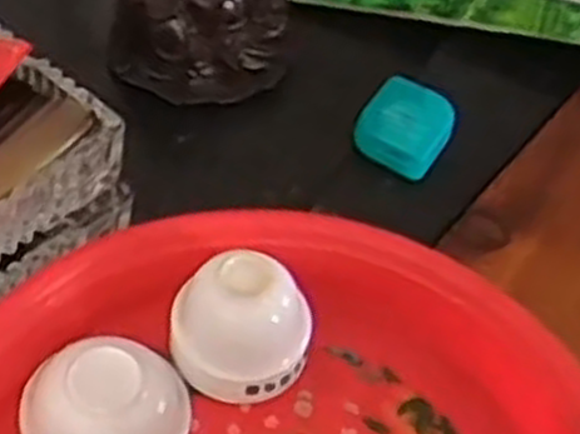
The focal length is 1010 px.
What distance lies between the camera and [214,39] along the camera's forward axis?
1.638 feet

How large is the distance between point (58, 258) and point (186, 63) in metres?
0.14

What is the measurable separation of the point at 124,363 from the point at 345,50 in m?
0.26

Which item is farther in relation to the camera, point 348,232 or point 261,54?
point 261,54

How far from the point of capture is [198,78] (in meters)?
0.50

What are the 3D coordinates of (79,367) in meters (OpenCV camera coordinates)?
(-0.076, 0.054, 0.365)

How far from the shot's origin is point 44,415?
364 millimetres

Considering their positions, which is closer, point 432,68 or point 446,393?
point 446,393

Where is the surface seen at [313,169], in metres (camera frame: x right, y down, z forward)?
(0.013, -0.026, 0.544)

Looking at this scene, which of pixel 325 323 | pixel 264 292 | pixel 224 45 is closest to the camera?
pixel 264 292

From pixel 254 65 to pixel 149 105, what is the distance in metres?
0.06

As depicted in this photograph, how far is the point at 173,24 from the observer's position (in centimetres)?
48.1

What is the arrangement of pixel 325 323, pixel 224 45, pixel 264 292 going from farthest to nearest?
1. pixel 224 45
2. pixel 325 323
3. pixel 264 292

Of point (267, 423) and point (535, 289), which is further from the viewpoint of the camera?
point (535, 289)

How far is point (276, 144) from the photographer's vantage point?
52.7 centimetres

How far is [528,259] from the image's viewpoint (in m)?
0.46

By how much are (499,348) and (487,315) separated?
13 mm

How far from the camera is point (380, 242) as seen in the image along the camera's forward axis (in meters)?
0.42

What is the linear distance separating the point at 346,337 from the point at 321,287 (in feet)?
0.07

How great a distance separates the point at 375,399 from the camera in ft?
1.32

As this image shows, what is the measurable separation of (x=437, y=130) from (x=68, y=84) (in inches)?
7.14

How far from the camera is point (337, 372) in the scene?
1.331 ft

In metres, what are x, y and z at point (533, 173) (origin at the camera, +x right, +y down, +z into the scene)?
(0.116, -0.021, 0.497)
